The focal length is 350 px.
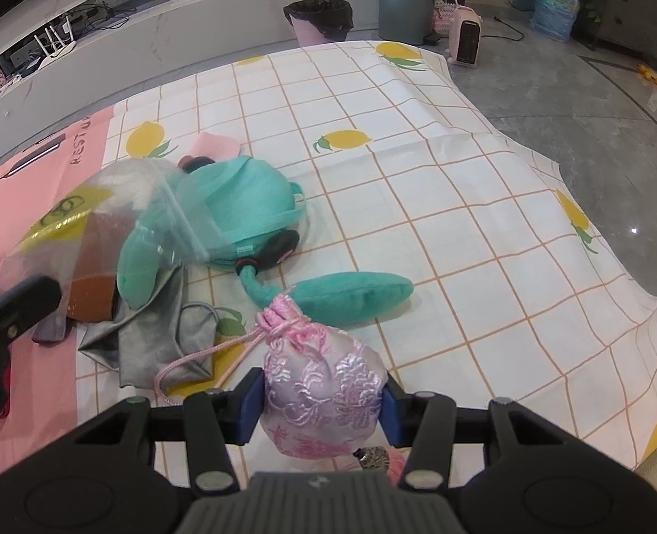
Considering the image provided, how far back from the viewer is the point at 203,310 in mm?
220

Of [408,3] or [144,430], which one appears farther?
[408,3]

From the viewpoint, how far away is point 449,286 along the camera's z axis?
0.765ft

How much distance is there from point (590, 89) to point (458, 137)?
1.647 metres

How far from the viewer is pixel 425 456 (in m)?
0.064

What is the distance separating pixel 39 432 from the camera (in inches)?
7.18

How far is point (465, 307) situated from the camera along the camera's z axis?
22.4 cm

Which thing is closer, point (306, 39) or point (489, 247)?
point (489, 247)

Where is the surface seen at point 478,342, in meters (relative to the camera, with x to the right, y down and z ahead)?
(0.096, 0.047, 0.211)

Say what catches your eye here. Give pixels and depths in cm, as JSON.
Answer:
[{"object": "teal plush toy", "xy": [240, 215], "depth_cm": 23.1}, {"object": "pink embroidered drawstring pouch", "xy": [321, 386], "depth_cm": 11.4}, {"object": "lemon-print cloth", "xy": [421, 172], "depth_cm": 28.8}]

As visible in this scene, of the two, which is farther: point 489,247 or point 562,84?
point 562,84

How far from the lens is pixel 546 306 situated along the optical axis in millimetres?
220

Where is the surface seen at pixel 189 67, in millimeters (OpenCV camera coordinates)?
(-590, -876, 1296)

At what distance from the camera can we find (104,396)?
7.81 inches

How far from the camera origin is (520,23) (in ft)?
5.335

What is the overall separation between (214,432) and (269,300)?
0.464 ft

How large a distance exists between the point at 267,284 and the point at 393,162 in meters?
0.152

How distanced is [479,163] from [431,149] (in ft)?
0.147
